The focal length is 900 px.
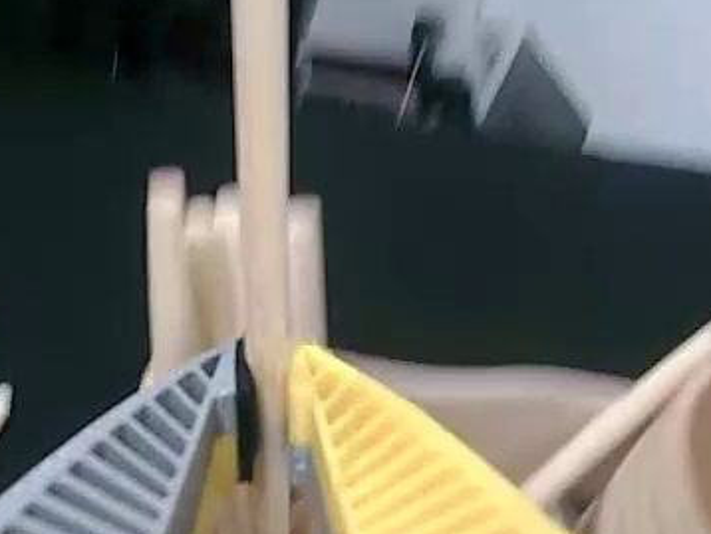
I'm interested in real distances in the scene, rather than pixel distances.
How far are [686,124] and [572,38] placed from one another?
22.6 cm

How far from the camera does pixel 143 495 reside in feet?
0.309

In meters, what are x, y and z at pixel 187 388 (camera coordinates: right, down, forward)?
(-0.022, 0.015, 0.116)

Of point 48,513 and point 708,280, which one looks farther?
point 708,280

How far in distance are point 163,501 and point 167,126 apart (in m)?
0.347

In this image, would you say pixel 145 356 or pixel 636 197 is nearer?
pixel 145 356

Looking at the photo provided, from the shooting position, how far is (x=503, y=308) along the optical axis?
0.403 meters

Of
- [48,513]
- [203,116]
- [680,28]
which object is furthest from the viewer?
[680,28]

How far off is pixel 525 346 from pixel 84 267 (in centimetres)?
18.5

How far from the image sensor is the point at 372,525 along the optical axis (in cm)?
9.4

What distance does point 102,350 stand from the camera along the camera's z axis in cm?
32.5

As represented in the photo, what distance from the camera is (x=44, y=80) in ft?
1.379

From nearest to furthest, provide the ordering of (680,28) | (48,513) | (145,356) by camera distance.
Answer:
1. (48,513)
2. (145,356)
3. (680,28)

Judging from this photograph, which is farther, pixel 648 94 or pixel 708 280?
pixel 648 94

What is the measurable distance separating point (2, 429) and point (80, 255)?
3.23 inches

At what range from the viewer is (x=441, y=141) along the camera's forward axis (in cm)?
47.8

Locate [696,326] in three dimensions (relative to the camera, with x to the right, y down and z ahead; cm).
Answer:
(15.7, 2.7, 43.1)

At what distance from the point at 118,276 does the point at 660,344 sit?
239 mm

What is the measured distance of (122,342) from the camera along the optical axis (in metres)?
0.330

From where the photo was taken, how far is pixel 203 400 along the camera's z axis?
0.366 feet

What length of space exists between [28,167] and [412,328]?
0.578 feet

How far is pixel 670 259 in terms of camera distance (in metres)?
0.463

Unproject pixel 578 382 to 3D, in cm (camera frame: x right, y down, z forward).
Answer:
(9.2, 4.7, 38.4)
